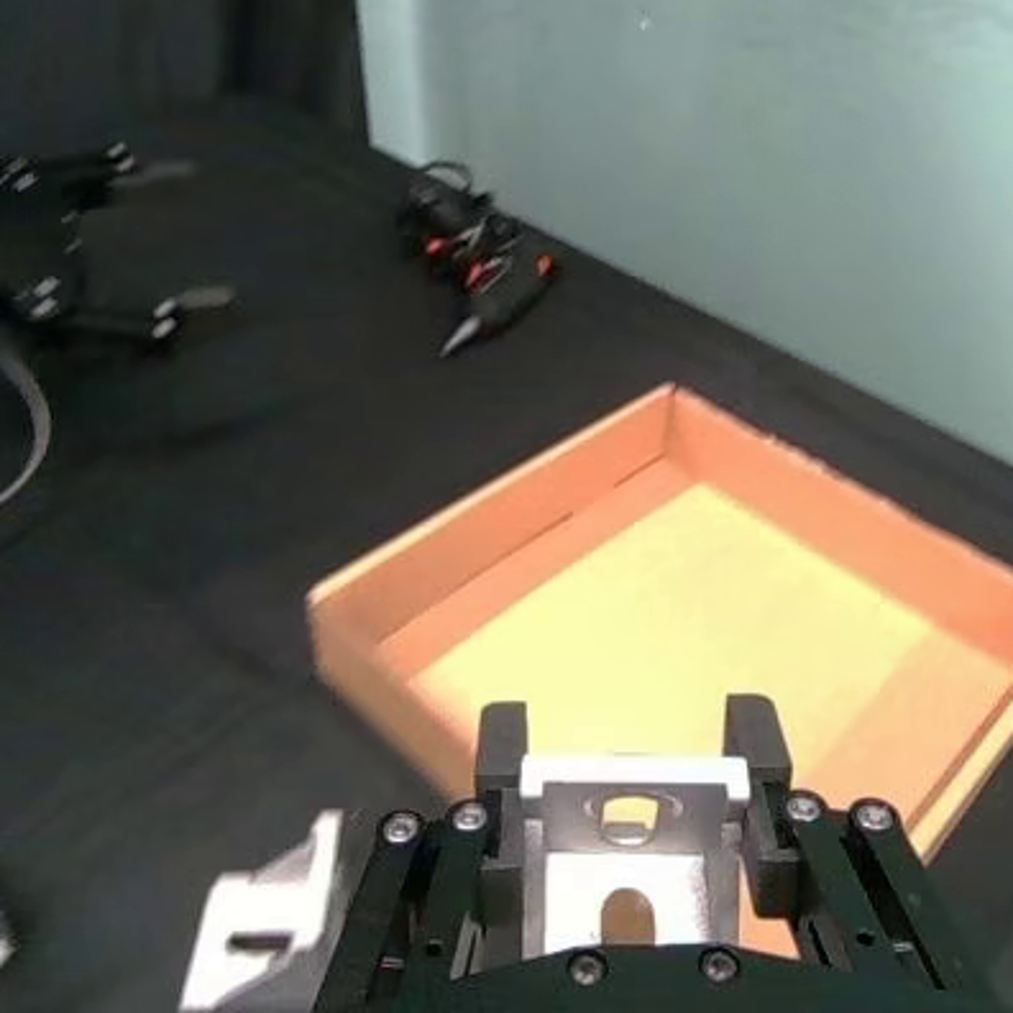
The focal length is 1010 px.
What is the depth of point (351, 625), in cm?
36.6
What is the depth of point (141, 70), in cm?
88.9
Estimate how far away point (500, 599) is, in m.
0.41
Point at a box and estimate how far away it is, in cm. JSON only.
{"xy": [668, 564], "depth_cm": 42.9}
